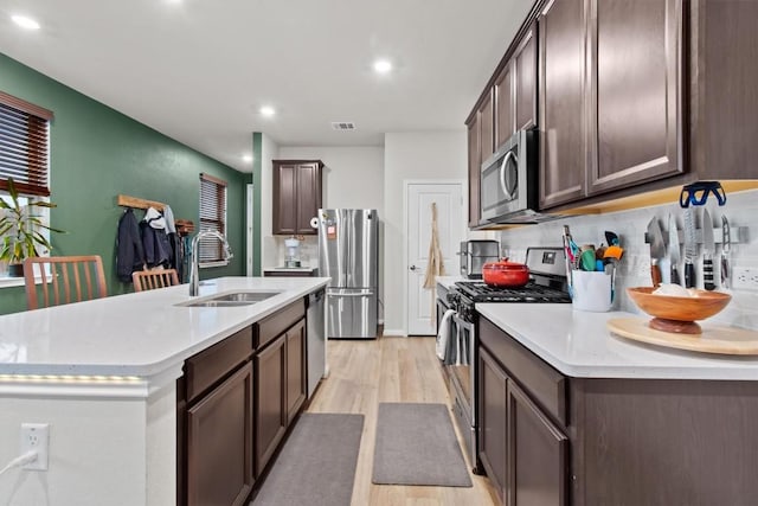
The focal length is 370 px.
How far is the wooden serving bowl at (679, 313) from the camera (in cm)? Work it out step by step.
Endpoints: (628, 293), (731, 299)
Physical size ≈ 28.8 cm
Size in the image = √((731 − 628)² + (299 − 293)²) = 103 px
Depth = focal length × physical size / size in the image = 370 × 28.8 / 103 = 103.5 cm
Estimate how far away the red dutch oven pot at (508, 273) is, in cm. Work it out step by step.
Endpoints: (482, 273), (529, 273)
Physical size ≈ 28.5 cm
Size in the image = 529 − 482 = 47 px
Depth = focal length × physical size / size in the image = 370 × 28.5 / 47 = 224.4 cm
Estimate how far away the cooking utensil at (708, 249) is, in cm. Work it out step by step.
Endpoints: (706, 207), (709, 290)
Physical size ≈ 27.0 cm
Size in the image = √((709 − 706)² + (290 − 207)²) = 83 px
Depth = focal length × physical size / size in the image = 370 × 27.0 / 83 = 120.4 cm
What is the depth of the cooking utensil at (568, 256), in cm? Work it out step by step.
Endpoints: (566, 224), (570, 296)
Physical size ≈ 33.4 cm
Size in the image = √((570 − 566)² + (296 − 224)²) = 72 px
Depth = focal length × physical size / size in the image = 370 × 33.4 / 72 = 171.6 cm
